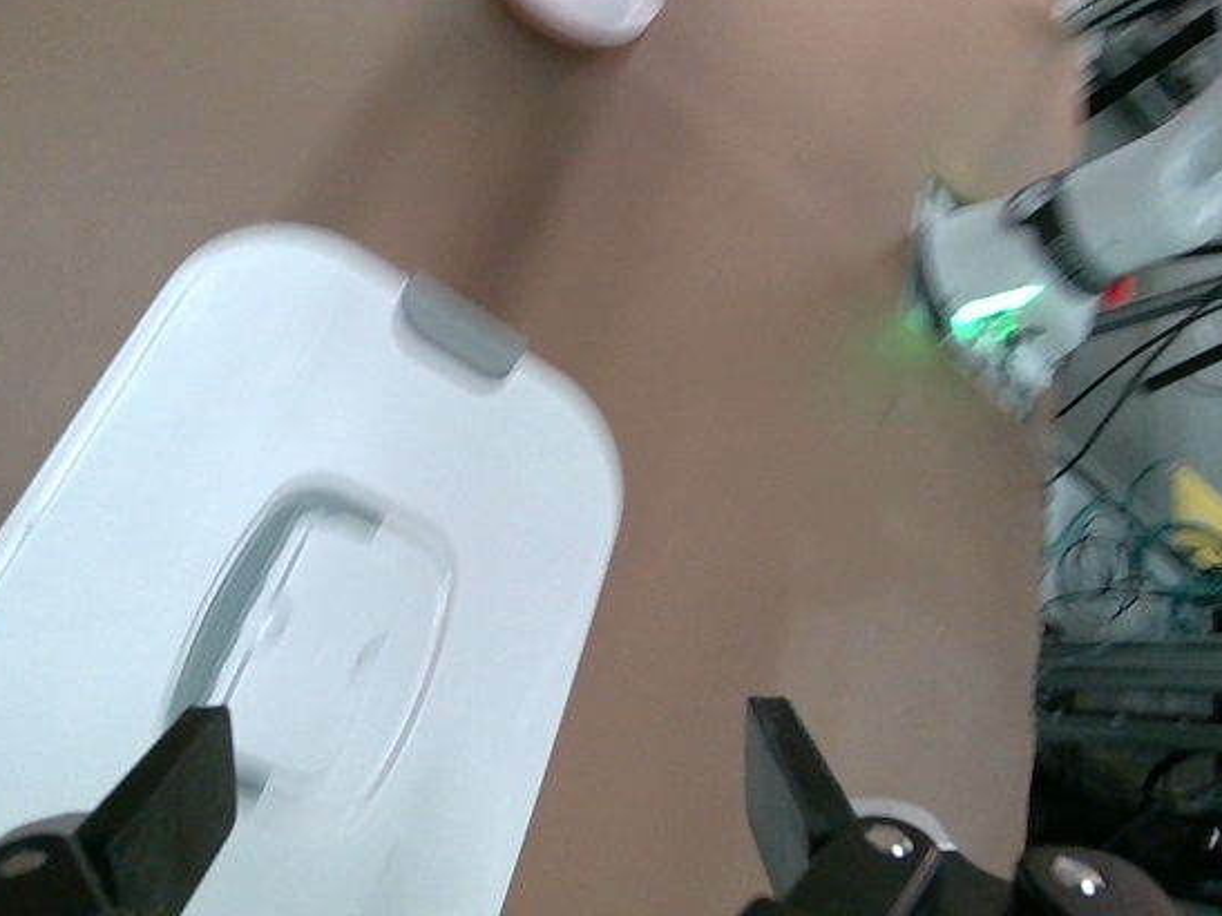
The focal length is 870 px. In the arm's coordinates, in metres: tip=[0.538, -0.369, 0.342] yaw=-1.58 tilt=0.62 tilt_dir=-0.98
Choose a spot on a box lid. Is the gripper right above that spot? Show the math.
Box lid: pixel (97, 494)
Spot straight below the gripper: (257, 666)
Error right in the picture ≈ -0.063 m
Error up in the picture ≈ 0.064 m
Picture right, in the arm's axes = (cos(yaw), sin(yaw)) = (cos(-1.58), sin(-1.58)) = (-0.009, -1.000)
Picture up, in the arm's axes = (-sin(yaw), cos(yaw)) = (1.000, -0.009)
Move = error right * picture right + error up * picture up = -0.063 * (-0.009, -1.000) + 0.064 * (1.000, -0.009) = (0.065, 0.062) m
Goal = tip + move = (0.538, -0.369) + (0.065, 0.062) = (0.603, -0.307) m
Distance to move = sqrt(0.065^2 + 0.062^2) = 0.090 m
Lined up (within 0.02 m)? 0.090 >= 0.02, so no
